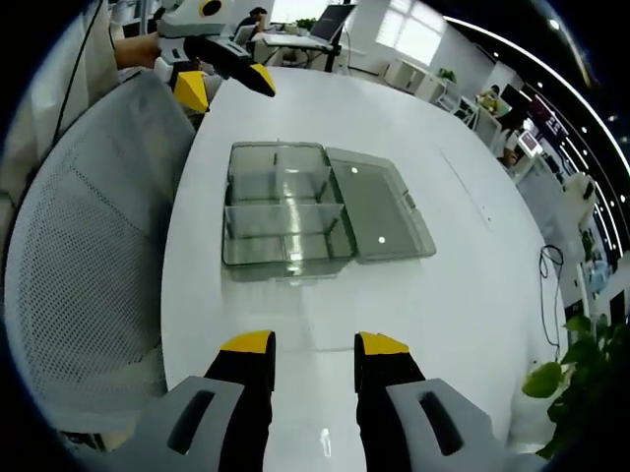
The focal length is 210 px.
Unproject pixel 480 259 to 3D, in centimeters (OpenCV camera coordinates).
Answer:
(29.8, 3.4, 28.8)

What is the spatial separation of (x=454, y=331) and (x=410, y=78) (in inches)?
198.94

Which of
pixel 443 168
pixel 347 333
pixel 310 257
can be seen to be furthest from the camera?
pixel 443 168

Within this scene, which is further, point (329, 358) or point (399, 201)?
point (399, 201)

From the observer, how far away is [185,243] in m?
0.198

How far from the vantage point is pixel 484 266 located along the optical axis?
0.926 ft

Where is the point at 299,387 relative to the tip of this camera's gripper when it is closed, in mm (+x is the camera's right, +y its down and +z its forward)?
(-19, 72, 29)

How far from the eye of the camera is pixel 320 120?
1.242 ft

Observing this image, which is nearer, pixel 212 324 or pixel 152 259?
pixel 212 324

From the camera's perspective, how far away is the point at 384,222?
0.237m

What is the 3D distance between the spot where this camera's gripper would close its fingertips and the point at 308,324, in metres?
0.066

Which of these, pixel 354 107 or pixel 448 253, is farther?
pixel 354 107

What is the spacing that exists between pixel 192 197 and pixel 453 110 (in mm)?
3710

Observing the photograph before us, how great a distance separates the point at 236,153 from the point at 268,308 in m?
0.185

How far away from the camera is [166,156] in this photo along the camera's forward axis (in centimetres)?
25.2

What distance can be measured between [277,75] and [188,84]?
23.00 inches

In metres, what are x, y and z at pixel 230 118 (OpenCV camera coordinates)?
(-0.166, -0.239, 0.332)

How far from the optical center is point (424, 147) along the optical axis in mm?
434

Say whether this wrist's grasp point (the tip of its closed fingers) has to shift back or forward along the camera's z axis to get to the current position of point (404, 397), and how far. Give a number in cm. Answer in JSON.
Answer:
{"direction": "back", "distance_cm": 7.9}

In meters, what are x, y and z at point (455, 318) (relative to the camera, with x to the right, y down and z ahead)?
(0.188, 0.105, 0.221)

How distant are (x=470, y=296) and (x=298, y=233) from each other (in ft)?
0.882

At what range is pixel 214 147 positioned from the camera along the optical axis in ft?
0.924

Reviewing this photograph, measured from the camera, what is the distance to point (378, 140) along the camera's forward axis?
0.388m

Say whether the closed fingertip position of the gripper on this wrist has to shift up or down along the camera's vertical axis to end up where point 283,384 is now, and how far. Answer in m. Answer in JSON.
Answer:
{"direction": "down", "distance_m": 0.068}

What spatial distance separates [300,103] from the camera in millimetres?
409

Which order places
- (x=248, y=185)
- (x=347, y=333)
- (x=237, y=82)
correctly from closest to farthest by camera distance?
1. (x=347, y=333)
2. (x=248, y=185)
3. (x=237, y=82)

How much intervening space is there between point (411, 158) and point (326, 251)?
309mm
